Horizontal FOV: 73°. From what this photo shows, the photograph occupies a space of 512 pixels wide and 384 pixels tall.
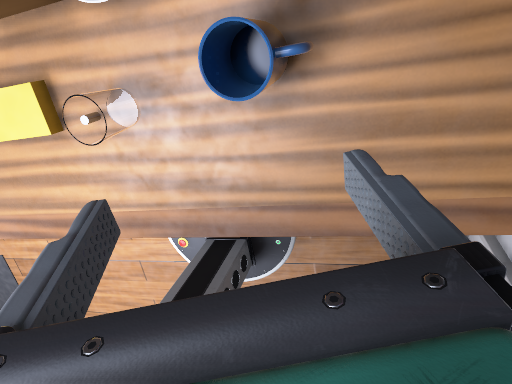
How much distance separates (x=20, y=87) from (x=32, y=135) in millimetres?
79

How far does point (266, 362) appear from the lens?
0.202 ft

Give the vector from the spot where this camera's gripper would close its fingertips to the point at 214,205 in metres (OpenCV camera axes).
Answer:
(-0.056, 0.022, 0.412)

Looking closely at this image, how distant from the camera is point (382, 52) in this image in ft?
1.363

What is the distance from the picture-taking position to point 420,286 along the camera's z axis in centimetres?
7.0

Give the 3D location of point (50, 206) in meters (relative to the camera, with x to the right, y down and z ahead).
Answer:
(-0.408, 0.029, 0.685)

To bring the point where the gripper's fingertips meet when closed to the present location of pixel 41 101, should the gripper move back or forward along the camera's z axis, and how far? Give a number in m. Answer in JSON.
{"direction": "forward", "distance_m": 0.394}

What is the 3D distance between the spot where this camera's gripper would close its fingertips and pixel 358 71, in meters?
0.338

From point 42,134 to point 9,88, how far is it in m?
0.084

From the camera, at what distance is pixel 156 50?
492 millimetres

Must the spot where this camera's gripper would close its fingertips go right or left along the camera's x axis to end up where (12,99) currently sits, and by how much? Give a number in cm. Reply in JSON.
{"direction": "left", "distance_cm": 38.5}

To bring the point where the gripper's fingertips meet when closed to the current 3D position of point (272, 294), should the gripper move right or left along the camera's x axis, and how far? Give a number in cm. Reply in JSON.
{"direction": "right", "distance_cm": 1.7}

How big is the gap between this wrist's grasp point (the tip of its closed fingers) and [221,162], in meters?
0.379

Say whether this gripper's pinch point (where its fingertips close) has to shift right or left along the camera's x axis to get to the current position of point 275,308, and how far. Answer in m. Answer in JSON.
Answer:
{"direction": "right", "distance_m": 0.017}

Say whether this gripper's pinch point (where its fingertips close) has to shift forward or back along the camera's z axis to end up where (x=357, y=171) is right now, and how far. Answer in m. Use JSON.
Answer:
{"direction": "back", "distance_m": 0.022}

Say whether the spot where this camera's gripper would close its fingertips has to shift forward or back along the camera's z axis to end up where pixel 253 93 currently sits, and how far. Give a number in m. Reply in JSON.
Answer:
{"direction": "forward", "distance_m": 0.218}

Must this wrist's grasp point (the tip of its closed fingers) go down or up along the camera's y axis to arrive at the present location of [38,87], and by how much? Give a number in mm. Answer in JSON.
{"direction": "up", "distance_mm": 168}

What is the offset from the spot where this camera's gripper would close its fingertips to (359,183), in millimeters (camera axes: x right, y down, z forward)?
(55, -4, -23)

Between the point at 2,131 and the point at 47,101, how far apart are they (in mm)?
111

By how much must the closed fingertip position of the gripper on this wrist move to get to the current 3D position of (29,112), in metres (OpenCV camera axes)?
(-0.358, -0.131, 0.401)
